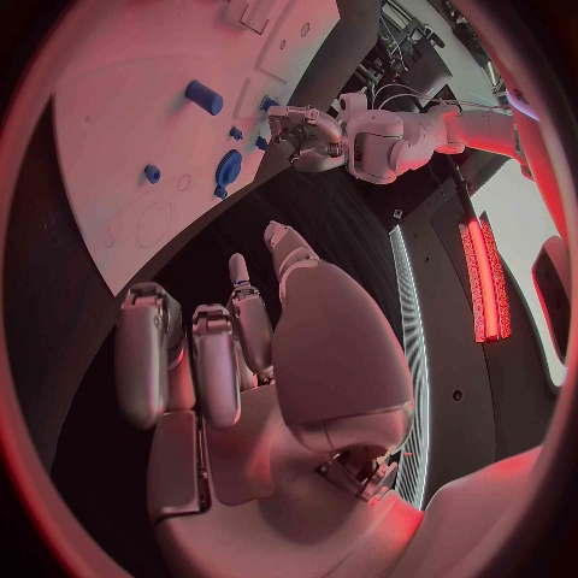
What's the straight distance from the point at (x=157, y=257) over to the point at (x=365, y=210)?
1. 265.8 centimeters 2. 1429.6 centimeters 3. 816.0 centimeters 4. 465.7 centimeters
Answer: 1. 265.8 centimeters
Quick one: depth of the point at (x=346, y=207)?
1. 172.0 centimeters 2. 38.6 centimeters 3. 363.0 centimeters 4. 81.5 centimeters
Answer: 1. 172.0 centimeters
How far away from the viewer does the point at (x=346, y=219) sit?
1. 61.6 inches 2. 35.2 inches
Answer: 1. 61.6 inches
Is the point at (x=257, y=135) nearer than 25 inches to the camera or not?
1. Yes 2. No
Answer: 1. Yes
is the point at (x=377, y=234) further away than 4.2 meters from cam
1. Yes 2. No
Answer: 2. No
